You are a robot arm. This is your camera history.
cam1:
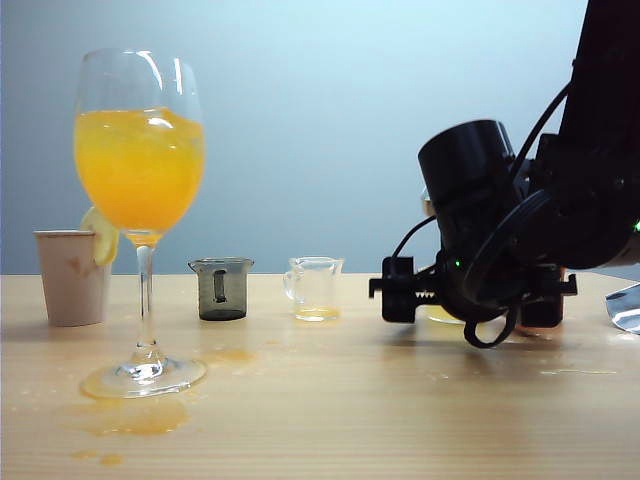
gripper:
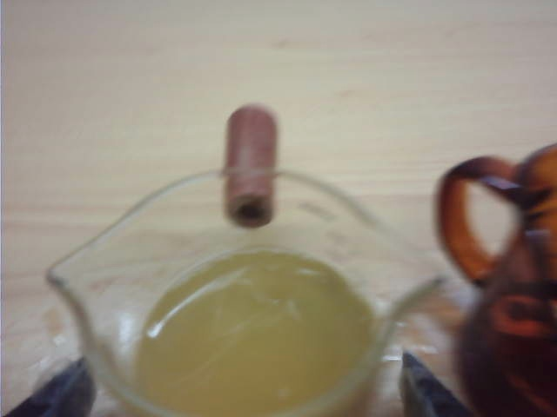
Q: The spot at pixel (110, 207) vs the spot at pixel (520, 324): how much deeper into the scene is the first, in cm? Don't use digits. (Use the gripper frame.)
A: Eight centimetres.
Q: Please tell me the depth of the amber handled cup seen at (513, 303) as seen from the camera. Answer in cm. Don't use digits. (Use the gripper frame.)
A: Nine centimetres.
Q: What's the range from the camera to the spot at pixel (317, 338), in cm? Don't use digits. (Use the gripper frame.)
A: Thirteen centimetres.
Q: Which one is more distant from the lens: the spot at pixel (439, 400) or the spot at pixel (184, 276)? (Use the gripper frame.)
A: The spot at pixel (184, 276).
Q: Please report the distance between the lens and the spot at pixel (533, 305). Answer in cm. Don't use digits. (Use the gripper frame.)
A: Eight centimetres.
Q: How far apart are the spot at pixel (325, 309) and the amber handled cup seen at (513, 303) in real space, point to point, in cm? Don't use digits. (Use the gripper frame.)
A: Six centimetres.
